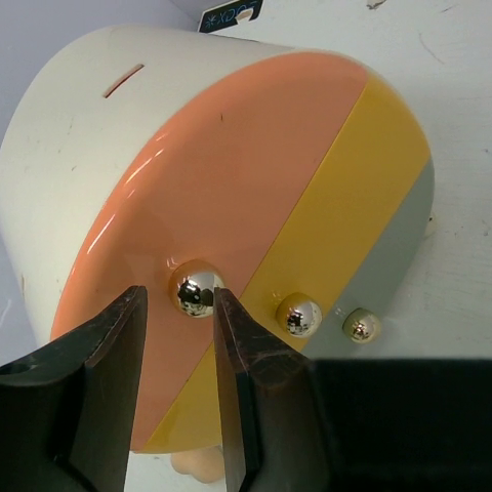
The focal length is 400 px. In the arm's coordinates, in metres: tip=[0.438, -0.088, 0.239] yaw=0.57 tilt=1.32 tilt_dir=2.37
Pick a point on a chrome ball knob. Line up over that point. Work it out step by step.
Chrome ball knob: pixel (197, 288)
Spot straight below the gripper: (195, 299)
Gap right in the image: about 0.000 m
Gap up in the image: about 0.004 m
Image right, in the arm's axes = (cos(yaw), sin(yaw)) = (cos(0.57), sin(0.57)) = (0.842, 0.540)
Image up, in the arm's axes = (-sin(yaw), cos(yaw)) = (-0.540, 0.842)
Move = gap right * image right + gap up * image up = 0.000 * (0.842, 0.540) + 0.004 * (-0.540, 0.842) = (-0.002, 0.003) m
Target = tip + move = (0.438, -0.088) + (-0.002, 0.003) = (0.436, -0.085) m
Distance to move = sqrt((-0.002)^2 + 0.003^2) = 0.004 m
Already lined up (within 0.02 m)? 0.004 < 0.02, so yes
